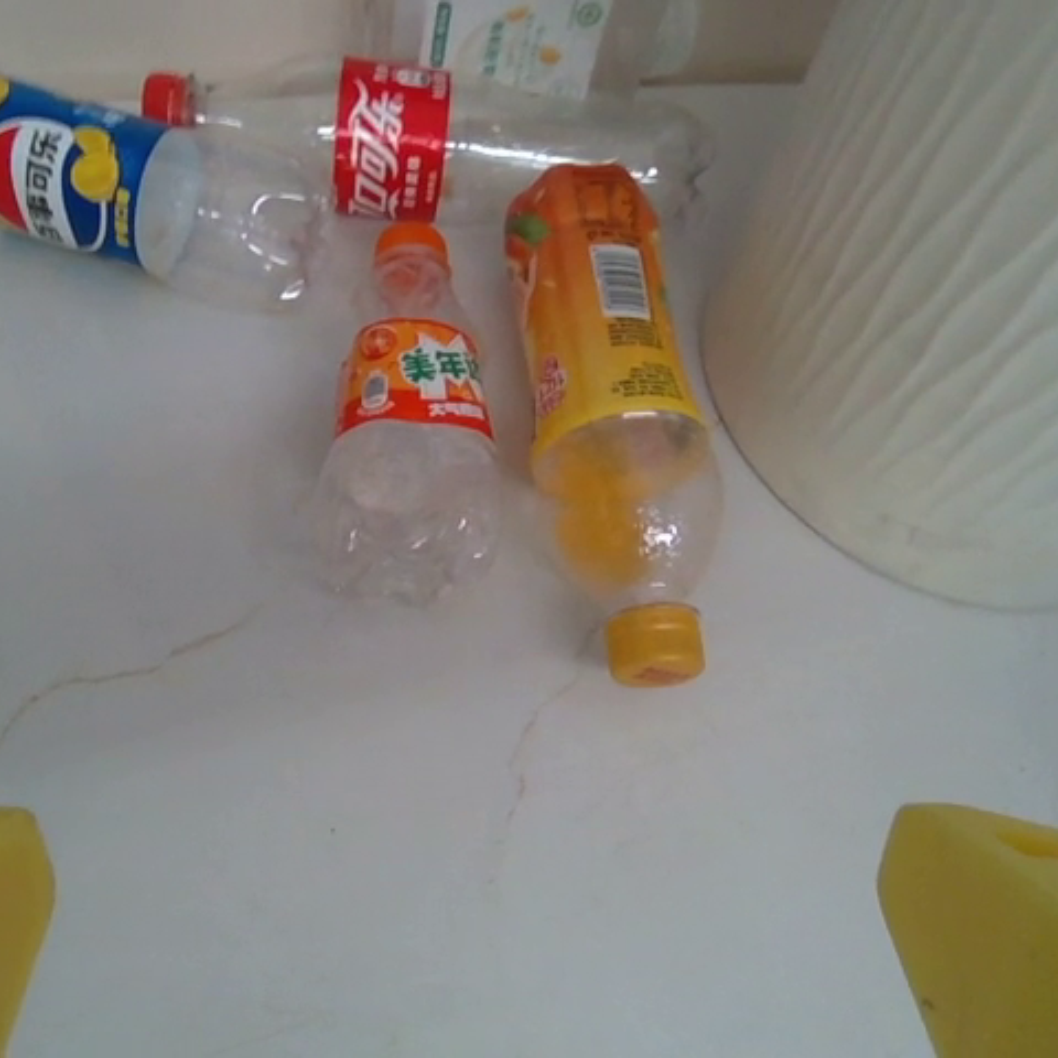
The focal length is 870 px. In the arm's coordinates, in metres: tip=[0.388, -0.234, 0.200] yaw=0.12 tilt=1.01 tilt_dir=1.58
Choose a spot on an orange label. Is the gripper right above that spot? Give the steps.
Orange label: at (413, 369)
Going straight down, the gripper lands at: (358, 977)
Offset right in the image ≈ 0.005 m
Offset up in the image ≈ 0.175 m
Image right, in the arm's axes = (cos(yaw), sin(yaw)) = (cos(0.12), sin(0.12)) = (0.993, 0.120)
Image up, in the arm's axes = (-sin(yaw), cos(yaw)) = (-0.120, 0.993)
Move = offset right × image right + offset up × image up = 0.005 × (0.993, 0.120) + 0.175 × (-0.120, 0.993) = (-0.016, 0.174) m
Goal = tip + move = (0.388, -0.234) + (-0.016, 0.174) = (0.372, -0.060) m
Distance to move = √((-0.016)² + 0.174²) = 0.175 m
Lined up (within 0.02 m)? 0.175 ≥ 0.02, so no
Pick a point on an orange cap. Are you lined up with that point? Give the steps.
Orange cap: at (408, 232)
Going straight down, the gripper lands at: (358, 977)
Offset right in the image ≈ 0.003 m
Offset up in the image ≈ 0.259 m
Image right, in the arm's axes = (cos(yaw), sin(yaw)) = (cos(0.12), sin(0.12)) = (0.993, 0.120)
Image up, in the arm's axes = (-sin(yaw), cos(yaw)) = (-0.120, 0.993)
Move = offset right × image right + offset up × image up = 0.003 × (0.993, 0.120) + 0.259 × (-0.120, 0.993) = (-0.028, 0.258) m
Goal = tip + move = (0.388, -0.234) + (-0.028, 0.258) = (0.360, 0.024) m
Distance to move = √((-0.028)² + 0.258²) = 0.260 m
Lined up (within 0.02 m)? 0.260 ≥ 0.02, so no
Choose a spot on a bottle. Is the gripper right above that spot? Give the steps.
Bottle: at (212, 214)
Going straight down, the gripper lands at: (358, 977)
Offset right in the image ≈ -0.071 m
Offset up in the image ≈ 0.249 m
Image right, in the arm's axes = (cos(yaw), sin(yaw)) = (cos(0.12), sin(0.12)) = (0.993, 0.120)
Image up, in the arm's axes = (-sin(yaw), cos(yaw)) = (-0.120, 0.993)
Move = offset right × image right + offset up × image up = -0.071 × (0.993, 0.120) + 0.249 × (-0.120, 0.993) = (-0.100, 0.239) m
Goal = tip + move = (0.388, -0.234) + (-0.100, 0.239) = (0.288, 0.005) m
Distance to move = √((-0.100)² + 0.239²) = 0.259 m
Lined up (within 0.02 m)? 0.259 ≥ 0.02, so no
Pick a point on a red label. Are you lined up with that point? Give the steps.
Red label: at (393, 104)
Going straight down, the gripper lands at: (358, 977)
Offset right in the image ≈ -0.007 m, after correcting for the viewing angle (in raw pixels, the point is right of the landing spot)
Offset up in the image ≈ 0.308 m
Image right, in the arm's axes = (cos(yaw), sin(yaw)) = (cos(0.12), sin(0.12)) = (0.993, 0.120)
Image up, in the arm's axes = (-sin(yaw), cos(yaw)) = (-0.120, 0.993)
Move = offset right × image right + offset up × image up = -0.007 × (0.993, 0.120) + 0.308 × (-0.120, 0.993) = (-0.044, 0.305) m
Goal = tip + move = (0.388, -0.234) + (-0.044, 0.305) = (0.344, 0.071) m
Distance to move = √((-0.044)² + 0.305²) = 0.308 m
Lined up (within 0.02 m)? 0.308 ≥ 0.02, so no
